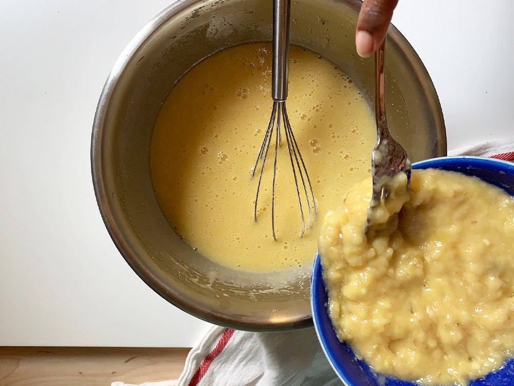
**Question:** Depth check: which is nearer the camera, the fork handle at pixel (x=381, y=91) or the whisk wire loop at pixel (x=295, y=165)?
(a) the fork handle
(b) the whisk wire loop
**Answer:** a

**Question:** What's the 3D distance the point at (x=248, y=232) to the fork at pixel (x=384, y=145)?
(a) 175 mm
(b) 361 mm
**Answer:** a

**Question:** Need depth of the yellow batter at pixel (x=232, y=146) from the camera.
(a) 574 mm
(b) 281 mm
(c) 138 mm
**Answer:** a

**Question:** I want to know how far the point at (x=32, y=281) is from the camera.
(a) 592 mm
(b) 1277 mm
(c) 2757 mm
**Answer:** a

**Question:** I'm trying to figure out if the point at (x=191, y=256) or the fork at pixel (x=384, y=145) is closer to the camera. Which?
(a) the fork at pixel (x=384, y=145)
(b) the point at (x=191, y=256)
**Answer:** a

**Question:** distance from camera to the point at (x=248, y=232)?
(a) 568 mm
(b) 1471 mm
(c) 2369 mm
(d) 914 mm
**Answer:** a

